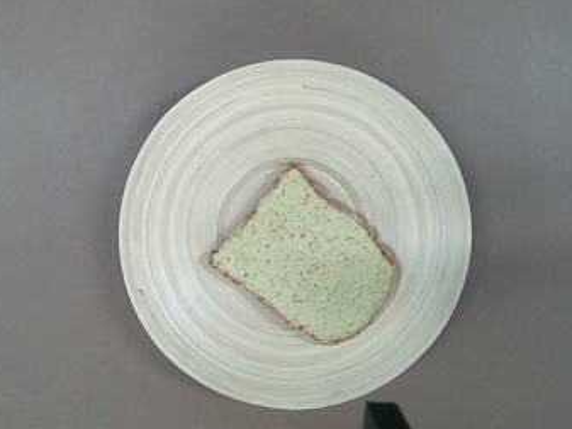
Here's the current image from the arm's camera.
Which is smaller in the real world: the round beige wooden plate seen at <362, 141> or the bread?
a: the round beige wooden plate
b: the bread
b: the bread
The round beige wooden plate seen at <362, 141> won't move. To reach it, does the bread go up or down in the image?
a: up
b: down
a: up
